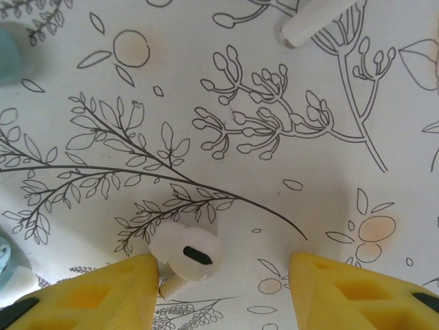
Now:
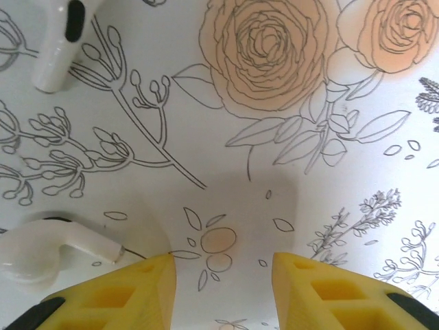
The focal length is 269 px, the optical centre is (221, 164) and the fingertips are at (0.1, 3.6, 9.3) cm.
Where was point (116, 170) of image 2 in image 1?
[311, 137]
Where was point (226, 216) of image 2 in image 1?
[393, 204]
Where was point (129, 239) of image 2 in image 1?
[295, 211]
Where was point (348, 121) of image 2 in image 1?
out of view
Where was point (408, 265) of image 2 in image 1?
out of view
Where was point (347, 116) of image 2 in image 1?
out of view
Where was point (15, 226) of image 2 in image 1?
[199, 178]
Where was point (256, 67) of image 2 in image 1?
out of view
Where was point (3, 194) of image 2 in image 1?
[202, 145]
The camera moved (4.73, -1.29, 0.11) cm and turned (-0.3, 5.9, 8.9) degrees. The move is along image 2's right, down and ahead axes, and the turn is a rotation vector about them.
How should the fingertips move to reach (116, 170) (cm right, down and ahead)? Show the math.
In image 1: (311, 137)
Lens distortion: small
Corrected for the turn = (311, 137) rotated by (0.3, -5.9, -8.9) degrees = (276, 125)
Disparity in x = 276 - 116 = 160 px
Pixels from centre = 276 - 221 = 55 px
Depth = (focal length · move right - pixels from centre · move ahead) / disparity = (269 · 4.73 - 55 · 0.11) / 160 = (1272.37 - 6.05) / 160 = 1266.32 / 160 = 7.9 cm
Right of the camera = (x - centre x) · depth / focal length = (116 - 221) · 7.9 / 269 = -3.1 cm
Down from the camera = (y - centre y) · depth / focal length = (170 - 164) · 7.9 / 269 = 0.2 cm
Offset = (right, down, depth) - fingertips = (-3.1, 0.2, 7.9) - (0.1, 3.6, 9.3) = (-3.2, -3.4, -1.4) cm
Between the fingers? no
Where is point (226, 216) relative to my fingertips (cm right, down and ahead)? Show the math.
In image 1: (393, 204)
Lens distortion: small
Corrected for the turn = (393, 204) rotated by (0.3, -5.9, -8.9) degrees = (360, 177)
Disparity in x = 360 - 226 = 134 px
Pixels from centre = 360 - 221 = 139 px
Depth = (focal length · move right - pixels from centre · move ahead) / disparity = (269 · 4.73 - 139 · 0.11) / 134 = (1272.37 - 15.29) / 134 = 1257.08 / 134 = 9.4 cm
Right of the camera = (x - centre x) · depth / focal length = (226 - 221) · 9.4 / 269 = 0.2 cm
Down from the camera = (y - centre y) · depth / focal length = (216 - 164) · 9.4 / 269 = 1.8 cm
Offset = (right, down, depth) - fingertips = (0.2, 1.8, 9.4) - (0.1, 3.6, 9.3) = (0.1, -1.8, 0.1) cm
Between the fingers? maybe
